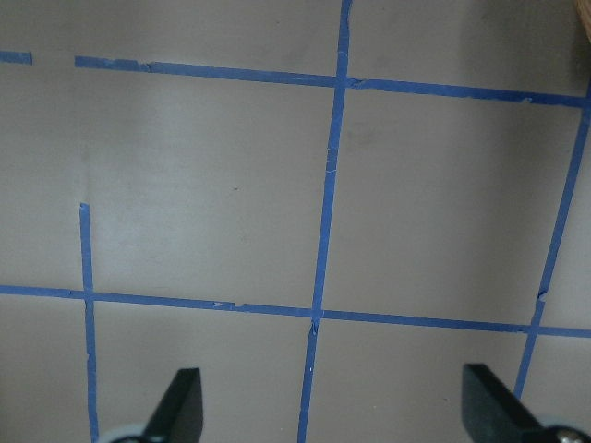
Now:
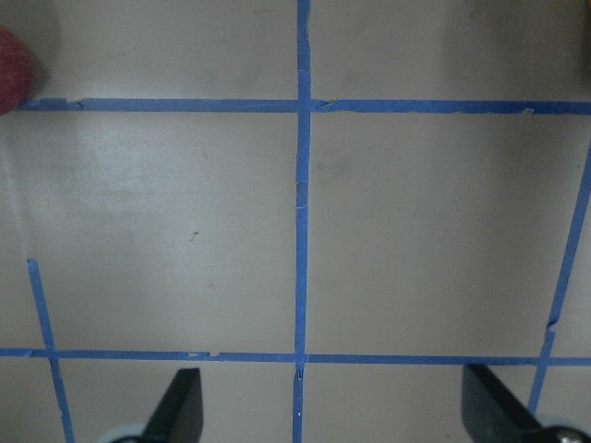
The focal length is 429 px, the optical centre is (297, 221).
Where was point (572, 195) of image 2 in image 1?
[562, 176]
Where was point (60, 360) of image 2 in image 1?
[95, 302]
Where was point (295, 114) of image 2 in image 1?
[332, 89]
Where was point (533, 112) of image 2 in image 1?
[531, 101]
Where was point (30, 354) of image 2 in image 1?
[68, 295]
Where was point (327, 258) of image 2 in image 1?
[348, 220]
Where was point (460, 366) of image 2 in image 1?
[459, 330]
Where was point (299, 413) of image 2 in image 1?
[311, 369]
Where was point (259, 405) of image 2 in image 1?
[274, 358]
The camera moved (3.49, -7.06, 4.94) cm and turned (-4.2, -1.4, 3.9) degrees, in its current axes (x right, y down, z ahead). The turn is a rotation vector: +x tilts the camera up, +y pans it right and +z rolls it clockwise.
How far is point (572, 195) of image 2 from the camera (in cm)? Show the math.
Match in image 1: (562, 176)
Lens distortion: small
Without the rotation = (562, 176) rotated by (4.2, 1.4, -3.9) degrees = (575, 124)
Disparity in y = 124 - 195 = -71 px
Pixels from centre = 124 - 221 = -97 px
Depth = (focal length * move down - pixels from centre * move ahead) / disparity = (429 * (-7.06) - (-97) * 4.94) / (-71) = (-3028.74 - (-479.18)) / (-71) = -2549.56 / (-71) = 35.9 cm
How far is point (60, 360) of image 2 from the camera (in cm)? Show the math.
Match in image 1: (95, 302)
Lens distortion: small
Without the rotation = (95, 302) rotated by (4.2, 1.4, -3.9) degrees = (115, 282)
Disparity in y = 282 - 360 = -78 px
Pixels from centre = 282 - 221 = 61 px
Depth = (focal length * move down - pixels from centre * move ahead) / disparity = (429 * (-7.06) - 61 * 4.94) / (-78) = (-3028.74 - 301.34) / (-78) = -3330.08 / (-78) = 42.7 cm
